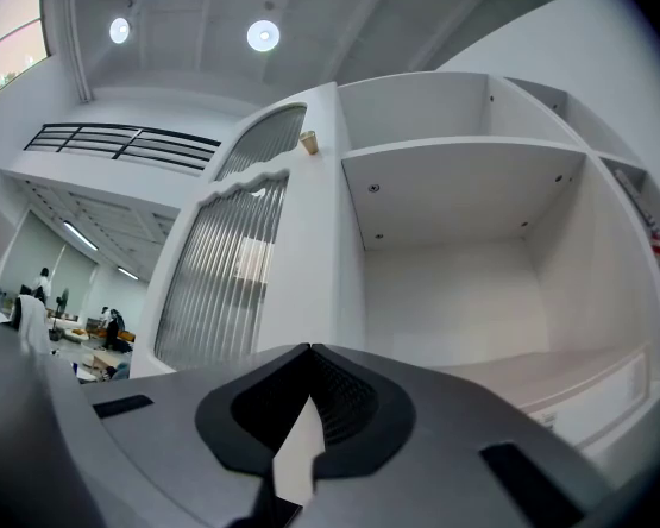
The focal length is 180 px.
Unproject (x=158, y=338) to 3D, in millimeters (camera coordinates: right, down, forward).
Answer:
(-239, 109, 181)

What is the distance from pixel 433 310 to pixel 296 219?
307 mm

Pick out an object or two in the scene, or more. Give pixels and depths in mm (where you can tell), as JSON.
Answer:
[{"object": "small wooden knob", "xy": [308, 143], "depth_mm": 177}, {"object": "door", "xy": [222, 266]}]

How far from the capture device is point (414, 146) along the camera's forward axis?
0.172 meters

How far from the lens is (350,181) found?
22.2 cm

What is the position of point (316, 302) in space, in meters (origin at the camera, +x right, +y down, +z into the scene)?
(-0.010, 0.029, 0.132)

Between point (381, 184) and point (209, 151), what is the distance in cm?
279.9

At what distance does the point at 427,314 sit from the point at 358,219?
0.722 ft

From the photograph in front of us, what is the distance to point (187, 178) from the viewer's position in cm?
146.7

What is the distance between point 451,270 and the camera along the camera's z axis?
0.332m

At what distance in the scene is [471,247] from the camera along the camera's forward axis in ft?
1.096

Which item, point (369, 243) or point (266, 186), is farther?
point (369, 243)

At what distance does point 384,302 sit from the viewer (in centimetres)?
35.0

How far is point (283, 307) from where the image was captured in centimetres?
13.6

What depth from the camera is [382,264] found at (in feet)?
1.237

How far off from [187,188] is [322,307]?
213.3cm

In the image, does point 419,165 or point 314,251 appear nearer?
point 314,251

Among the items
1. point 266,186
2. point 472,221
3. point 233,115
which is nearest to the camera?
point 266,186
